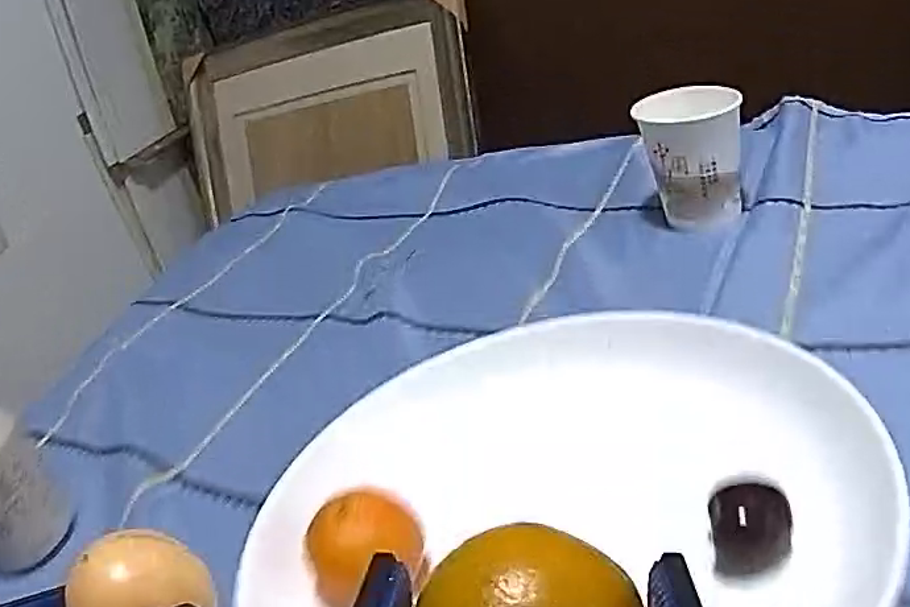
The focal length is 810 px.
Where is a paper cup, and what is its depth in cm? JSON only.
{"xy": [691, 124], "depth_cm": 47.9}
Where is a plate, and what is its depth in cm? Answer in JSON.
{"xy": [603, 428], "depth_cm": 36.8}
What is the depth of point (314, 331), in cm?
53.4
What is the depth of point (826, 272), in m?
0.451
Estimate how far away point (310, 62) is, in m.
1.435
